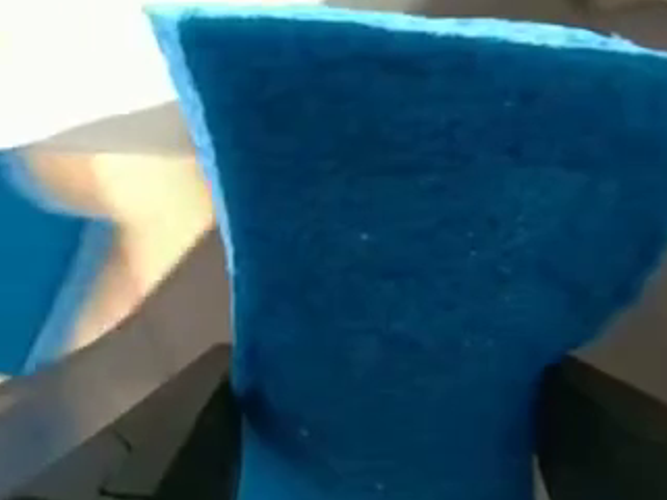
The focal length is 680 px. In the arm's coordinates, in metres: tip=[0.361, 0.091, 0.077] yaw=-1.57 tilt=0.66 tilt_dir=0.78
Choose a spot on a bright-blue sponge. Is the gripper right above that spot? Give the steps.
Bright-blue sponge: at (443, 256)
Where the gripper would land: (397, 376)
Offset right in the image ≈ 0.016 m
Offset up in the image ≈ 0.017 m
Image right, in the arm's axes = (cos(yaw), sin(yaw)) = (cos(-1.57), sin(-1.57)) = (0.001, -1.000)
Image up, in the arm's axes = (-sin(yaw), cos(yaw)) = (1.000, 0.001)
Move = offset right * image right + offset up * image up = 0.016 * (0.001, -1.000) + 0.017 * (1.000, 0.001) = (0.017, -0.016) m
New position = tip + move = (0.361, 0.091) + (0.017, -0.016) = (0.378, 0.075) m
Distance to move = sqrt(0.017^2 + (-0.016)^2) = 0.023 m
Lined up (within 0.02 m)? 0.023 >= 0.02, so no
